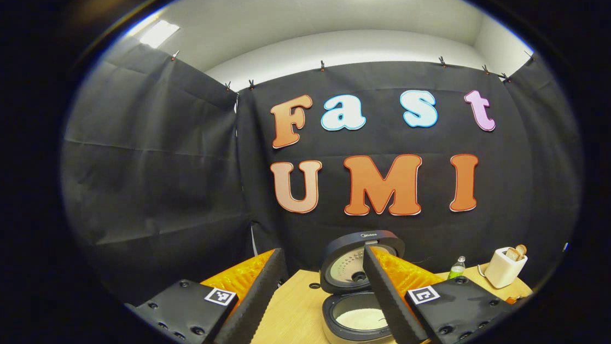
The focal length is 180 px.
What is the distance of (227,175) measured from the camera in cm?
100.2

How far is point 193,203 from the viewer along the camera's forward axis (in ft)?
2.375

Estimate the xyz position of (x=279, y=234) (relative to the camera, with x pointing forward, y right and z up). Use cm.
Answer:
(103.0, -16.7, -44.1)

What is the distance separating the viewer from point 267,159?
1036 millimetres

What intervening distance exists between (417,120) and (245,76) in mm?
1321

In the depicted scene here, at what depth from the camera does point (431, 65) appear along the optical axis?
625 mm

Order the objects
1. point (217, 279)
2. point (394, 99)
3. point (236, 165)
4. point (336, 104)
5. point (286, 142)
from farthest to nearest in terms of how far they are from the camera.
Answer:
point (236, 165) > point (286, 142) > point (336, 104) > point (394, 99) > point (217, 279)

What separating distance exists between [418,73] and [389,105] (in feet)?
1.071

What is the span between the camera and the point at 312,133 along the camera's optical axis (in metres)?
0.900

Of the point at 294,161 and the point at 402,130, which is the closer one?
the point at 402,130

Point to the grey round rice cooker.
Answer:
(355,321)

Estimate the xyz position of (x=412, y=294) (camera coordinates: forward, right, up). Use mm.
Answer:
(56, 54, -73)

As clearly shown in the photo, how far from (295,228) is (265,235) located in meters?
0.265

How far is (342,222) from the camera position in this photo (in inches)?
31.92

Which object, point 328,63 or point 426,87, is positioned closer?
point 426,87

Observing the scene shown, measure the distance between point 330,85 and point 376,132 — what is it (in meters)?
0.413

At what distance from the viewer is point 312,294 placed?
592mm

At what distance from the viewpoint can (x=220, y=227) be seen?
851mm
